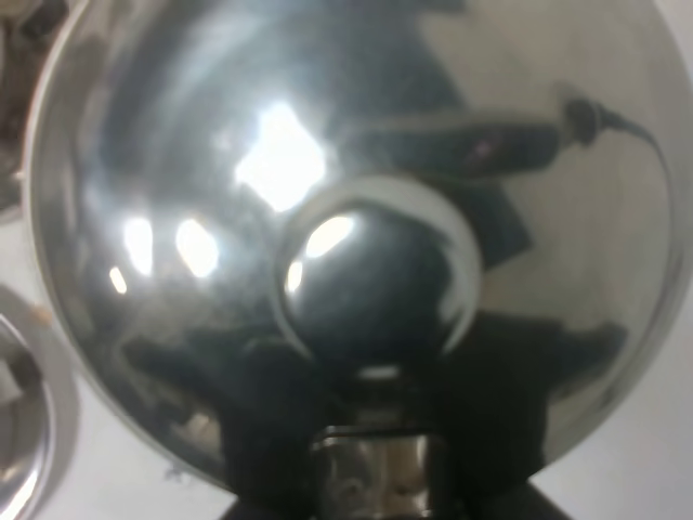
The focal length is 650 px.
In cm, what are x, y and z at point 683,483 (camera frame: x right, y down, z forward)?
(13.2, 8.5, 25.6)

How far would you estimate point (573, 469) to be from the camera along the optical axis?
247 mm

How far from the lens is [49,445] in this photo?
210 mm

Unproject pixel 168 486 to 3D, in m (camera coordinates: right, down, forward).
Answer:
(-0.058, 0.074, 0.218)

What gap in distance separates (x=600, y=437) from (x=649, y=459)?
23 millimetres

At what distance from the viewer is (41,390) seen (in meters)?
0.205

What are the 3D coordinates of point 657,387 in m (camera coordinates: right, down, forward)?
(0.121, 0.047, 0.254)

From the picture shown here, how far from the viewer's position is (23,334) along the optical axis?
0.202m

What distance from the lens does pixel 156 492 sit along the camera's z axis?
0.712ft

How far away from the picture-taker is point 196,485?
21.9 cm

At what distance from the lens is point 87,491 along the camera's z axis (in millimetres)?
213

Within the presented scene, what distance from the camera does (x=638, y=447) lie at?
0.826 ft

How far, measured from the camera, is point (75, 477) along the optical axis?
21.2 centimetres

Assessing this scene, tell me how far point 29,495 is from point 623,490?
8.27 inches
